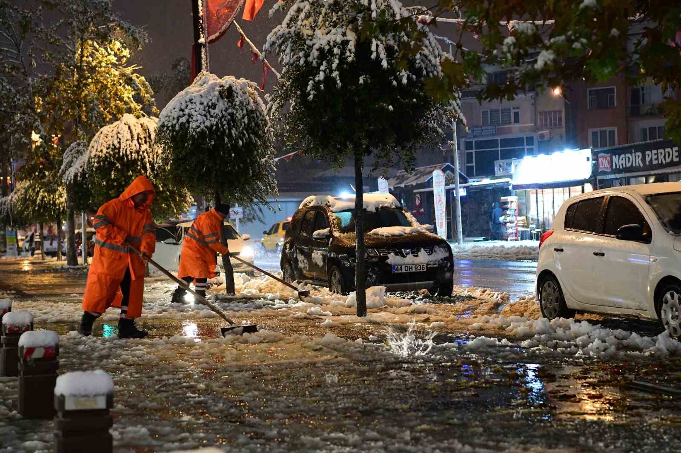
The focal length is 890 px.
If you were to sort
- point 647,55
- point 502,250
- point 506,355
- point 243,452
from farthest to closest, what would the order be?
point 502,250
point 506,355
point 647,55
point 243,452

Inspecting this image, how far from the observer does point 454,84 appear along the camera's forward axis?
7.01 metres

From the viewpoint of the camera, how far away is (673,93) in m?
47.6

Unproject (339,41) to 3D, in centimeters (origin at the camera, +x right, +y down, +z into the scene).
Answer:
(-2, -237, 1133)

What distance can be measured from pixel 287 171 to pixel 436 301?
61.9m

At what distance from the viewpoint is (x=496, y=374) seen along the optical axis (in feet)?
24.8

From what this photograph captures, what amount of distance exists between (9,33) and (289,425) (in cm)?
3595

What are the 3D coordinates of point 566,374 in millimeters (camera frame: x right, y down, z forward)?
(1919, 1255, 7527)

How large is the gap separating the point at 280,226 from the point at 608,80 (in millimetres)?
39290

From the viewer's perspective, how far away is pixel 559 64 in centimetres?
633

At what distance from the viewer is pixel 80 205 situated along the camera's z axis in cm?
3166

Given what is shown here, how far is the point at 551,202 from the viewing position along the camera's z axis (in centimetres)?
4162

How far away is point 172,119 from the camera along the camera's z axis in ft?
53.5

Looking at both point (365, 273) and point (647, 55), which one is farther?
point (365, 273)

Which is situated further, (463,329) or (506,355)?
(463,329)

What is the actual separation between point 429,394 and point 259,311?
7.15m

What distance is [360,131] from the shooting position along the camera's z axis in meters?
11.6

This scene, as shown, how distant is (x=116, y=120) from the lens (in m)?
37.8

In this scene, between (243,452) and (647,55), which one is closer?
(243,452)

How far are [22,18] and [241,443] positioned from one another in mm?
35202

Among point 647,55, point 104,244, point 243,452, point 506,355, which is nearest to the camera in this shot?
point 243,452

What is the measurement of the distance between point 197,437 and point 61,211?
43097 mm

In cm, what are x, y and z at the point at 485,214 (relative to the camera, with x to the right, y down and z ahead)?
(845, -68, 5156)
